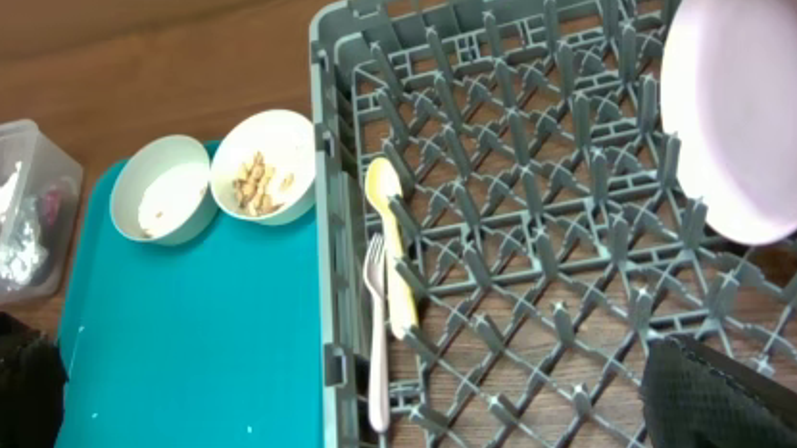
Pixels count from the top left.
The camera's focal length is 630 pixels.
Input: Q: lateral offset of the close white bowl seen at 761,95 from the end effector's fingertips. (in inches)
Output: 10.5 inches to the right, roughly.
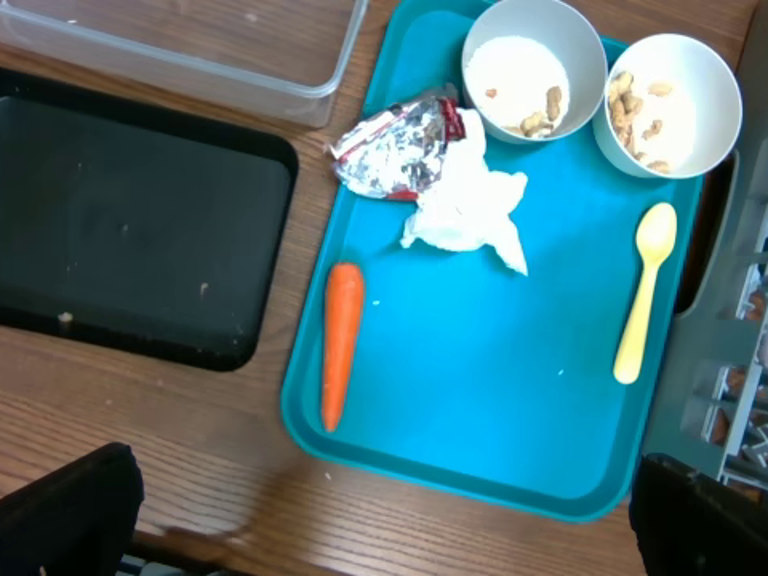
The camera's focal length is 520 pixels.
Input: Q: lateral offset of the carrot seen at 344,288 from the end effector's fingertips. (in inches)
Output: 1.3 inches to the left, roughly.
